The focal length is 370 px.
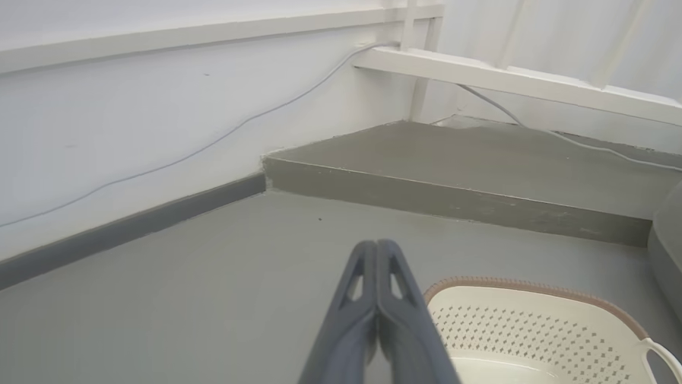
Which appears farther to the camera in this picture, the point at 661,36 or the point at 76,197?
the point at 661,36

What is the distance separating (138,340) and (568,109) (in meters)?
1.149

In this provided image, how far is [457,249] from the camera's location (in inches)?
28.19

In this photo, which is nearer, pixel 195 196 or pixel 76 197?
pixel 76 197

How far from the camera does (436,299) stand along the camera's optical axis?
0.453m

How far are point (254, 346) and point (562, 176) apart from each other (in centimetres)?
74.2

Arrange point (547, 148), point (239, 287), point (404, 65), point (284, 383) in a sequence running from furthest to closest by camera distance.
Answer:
1. point (547, 148)
2. point (404, 65)
3. point (239, 287)
4. point (284, 383)

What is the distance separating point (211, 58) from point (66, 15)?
7.10 inches

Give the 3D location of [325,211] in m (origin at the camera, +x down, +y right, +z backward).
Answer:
(0.040, -0.028, -0.782)

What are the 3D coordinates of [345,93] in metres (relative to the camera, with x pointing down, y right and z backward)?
(-0.205, 0.014, -0.800)

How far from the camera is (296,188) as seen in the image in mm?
806

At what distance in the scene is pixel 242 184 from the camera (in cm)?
77.5

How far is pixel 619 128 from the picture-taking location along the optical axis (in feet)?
3.338

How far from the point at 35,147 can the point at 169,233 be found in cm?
24.9

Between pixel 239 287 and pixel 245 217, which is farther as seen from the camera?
pixel 245 217

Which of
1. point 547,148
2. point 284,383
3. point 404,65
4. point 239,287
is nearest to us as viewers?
point 284,383

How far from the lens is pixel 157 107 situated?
0.593m

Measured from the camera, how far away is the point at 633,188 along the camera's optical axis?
795mm

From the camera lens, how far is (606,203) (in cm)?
73.8

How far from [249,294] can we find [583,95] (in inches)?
29.43

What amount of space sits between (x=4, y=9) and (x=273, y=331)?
0.501 metres

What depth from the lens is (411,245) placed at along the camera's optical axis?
2.345 ft

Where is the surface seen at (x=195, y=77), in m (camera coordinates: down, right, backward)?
(-0.172, -0.216, -0.600)
